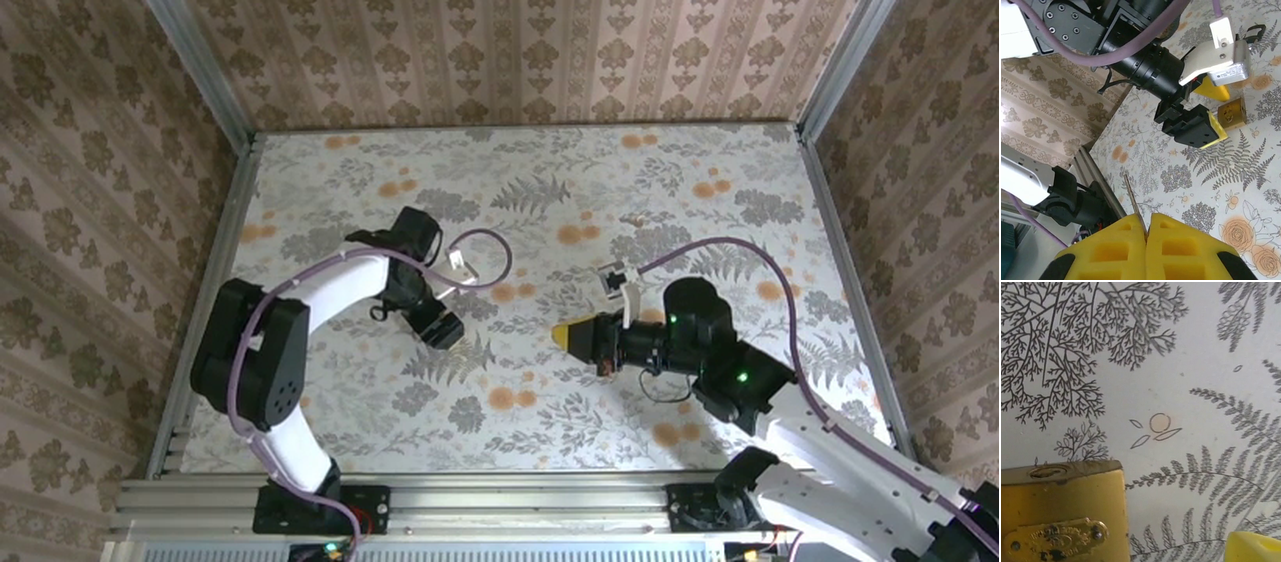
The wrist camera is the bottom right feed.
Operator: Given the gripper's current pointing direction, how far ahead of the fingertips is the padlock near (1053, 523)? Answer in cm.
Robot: ~0.5 cm.
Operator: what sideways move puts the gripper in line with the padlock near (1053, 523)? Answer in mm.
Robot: Left by 16 mm.
